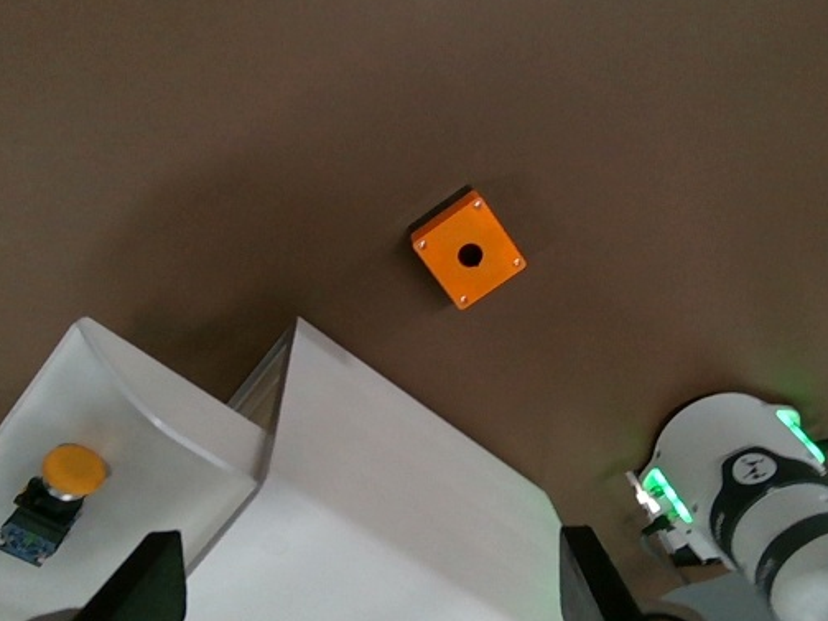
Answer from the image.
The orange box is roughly 7.3 cm across.
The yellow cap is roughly 3.7 cm across.
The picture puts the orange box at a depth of 55.7 cm.
